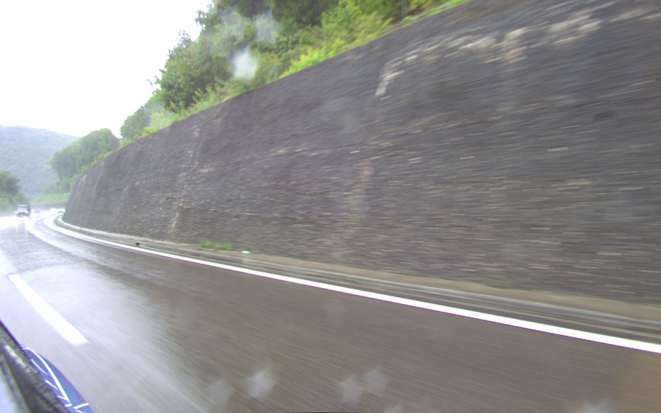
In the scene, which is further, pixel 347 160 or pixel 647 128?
pixel 347 160

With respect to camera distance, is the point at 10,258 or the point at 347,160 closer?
the point at 347,160

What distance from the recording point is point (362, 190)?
8.43m

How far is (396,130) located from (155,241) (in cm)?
1240

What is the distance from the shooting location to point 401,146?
26.5 feet

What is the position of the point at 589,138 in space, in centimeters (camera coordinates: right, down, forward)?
(437, -107, 567)

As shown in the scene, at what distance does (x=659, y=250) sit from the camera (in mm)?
4852

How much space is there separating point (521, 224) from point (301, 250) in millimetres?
5359

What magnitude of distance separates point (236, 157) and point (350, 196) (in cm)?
624

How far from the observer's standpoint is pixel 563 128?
5.98m

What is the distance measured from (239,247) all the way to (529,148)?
859 cm

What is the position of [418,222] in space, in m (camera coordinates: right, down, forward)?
(1.97, 0.35, 7.29)

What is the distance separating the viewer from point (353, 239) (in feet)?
27.0

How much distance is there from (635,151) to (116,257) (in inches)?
514

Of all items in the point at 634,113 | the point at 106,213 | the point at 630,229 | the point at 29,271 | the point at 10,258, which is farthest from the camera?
the point at 106,213

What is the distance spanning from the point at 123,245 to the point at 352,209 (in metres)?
12.0

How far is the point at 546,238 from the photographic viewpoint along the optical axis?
18.9 feet

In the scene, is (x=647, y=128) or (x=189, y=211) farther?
(x=189, y=211)

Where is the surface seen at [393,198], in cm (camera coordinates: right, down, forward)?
(155, -16, 785)

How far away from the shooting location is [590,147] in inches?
223

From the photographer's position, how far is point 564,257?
5.51m

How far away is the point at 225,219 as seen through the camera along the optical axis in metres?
12.4

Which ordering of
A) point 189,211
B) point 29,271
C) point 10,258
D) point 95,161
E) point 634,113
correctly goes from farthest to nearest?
point 95,161 → point 189,211 → point 10,258 → point 29,271 → point 634,113
